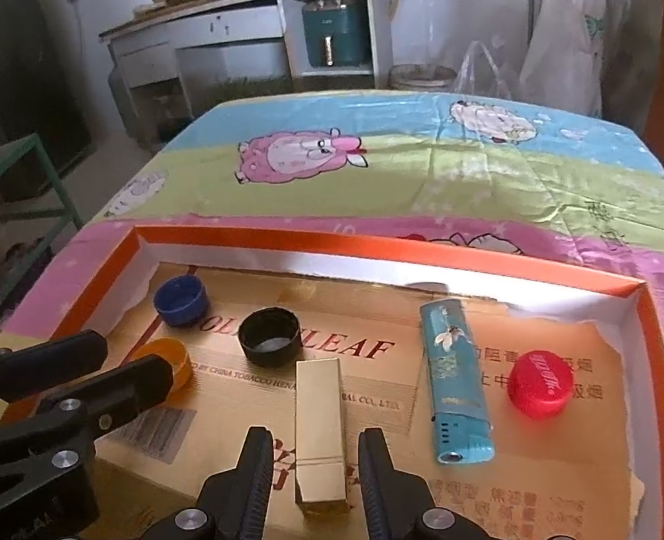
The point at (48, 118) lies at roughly 203 centimetres from the camera.
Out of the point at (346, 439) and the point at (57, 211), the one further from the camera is the point at (57, 211).
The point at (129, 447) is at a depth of 16 centimetres.
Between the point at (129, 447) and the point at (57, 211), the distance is 169 centimetres.
